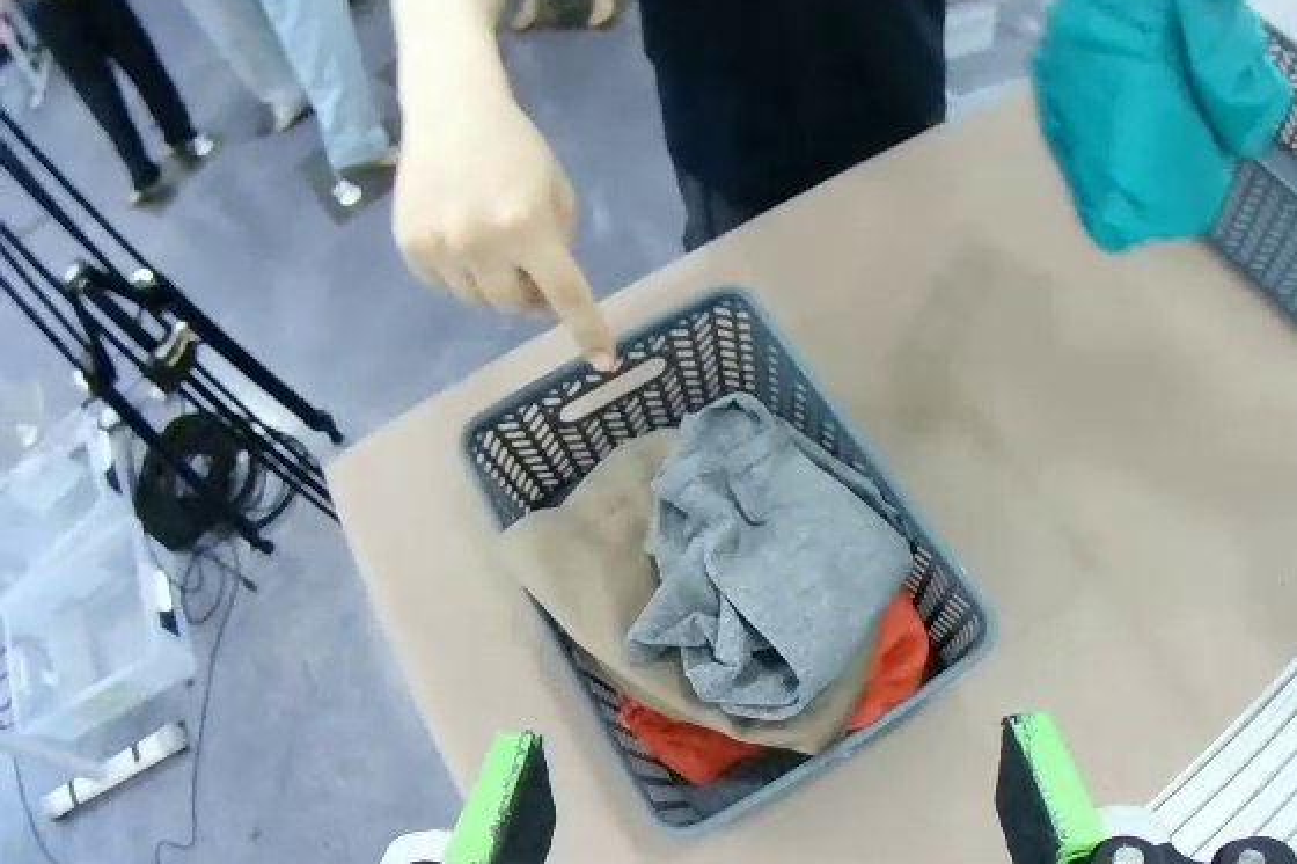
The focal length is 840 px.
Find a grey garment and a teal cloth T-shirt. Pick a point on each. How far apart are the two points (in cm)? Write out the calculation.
Grey garment: pixel (779, 552), depth ≈ 44.6 cm
Teal cloth T-shirt: pixel (1161, 89), depth ≈ 32.0 cm
Difference in the image plane ≈ 27.3 cm
Depth difference = 44.6 - 32.0 = 12.6 cm
Total distance = √(difference in the image plane² + depth difference²) = √(27.3² + 12.6²) = 30.1 cm
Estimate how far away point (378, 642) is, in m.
1.480
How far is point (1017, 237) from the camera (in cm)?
72.1
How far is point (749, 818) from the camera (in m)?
0.513
